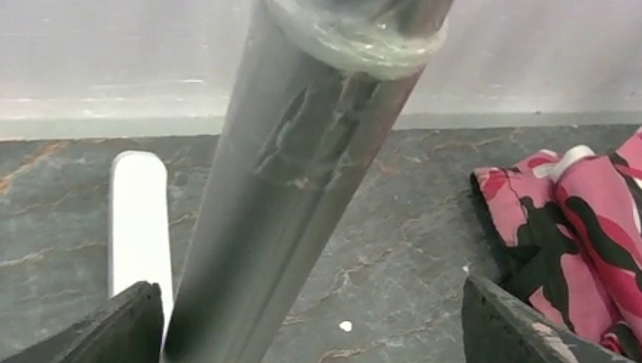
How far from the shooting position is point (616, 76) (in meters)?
0.56

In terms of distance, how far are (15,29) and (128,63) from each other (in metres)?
0.07

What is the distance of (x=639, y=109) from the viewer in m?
0.61

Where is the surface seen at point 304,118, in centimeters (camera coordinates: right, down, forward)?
(-0.2, -0.8, 8.0)

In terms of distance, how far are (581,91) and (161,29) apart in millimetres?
373

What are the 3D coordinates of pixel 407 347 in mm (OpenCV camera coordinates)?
(49, 95, 349)

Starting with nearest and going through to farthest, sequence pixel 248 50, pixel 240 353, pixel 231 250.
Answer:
pixel 248 50, pixel 231 250, pixel 240 353

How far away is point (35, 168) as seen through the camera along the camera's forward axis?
0.36 m

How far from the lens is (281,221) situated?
0.09 meters

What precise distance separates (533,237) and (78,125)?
29.6 centimetres

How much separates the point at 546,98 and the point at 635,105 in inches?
4.70

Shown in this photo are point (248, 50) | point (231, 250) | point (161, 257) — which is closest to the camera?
point (248, 50)

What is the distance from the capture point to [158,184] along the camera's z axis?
0.35 m

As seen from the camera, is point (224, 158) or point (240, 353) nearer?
point (224, 158)

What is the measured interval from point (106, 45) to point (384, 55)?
13.29 inches

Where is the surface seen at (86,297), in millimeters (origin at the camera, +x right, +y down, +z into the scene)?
(-121, 60, 316)

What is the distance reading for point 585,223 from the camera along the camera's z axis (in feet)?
1.25

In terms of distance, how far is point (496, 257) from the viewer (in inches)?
16.23

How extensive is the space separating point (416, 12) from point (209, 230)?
0.05m

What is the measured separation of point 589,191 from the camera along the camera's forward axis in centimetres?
38.5

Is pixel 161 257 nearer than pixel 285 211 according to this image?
No

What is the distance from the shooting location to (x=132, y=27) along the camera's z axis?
0.37m

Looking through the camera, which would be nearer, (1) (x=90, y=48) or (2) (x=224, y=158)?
(2) (x=224, y=158)
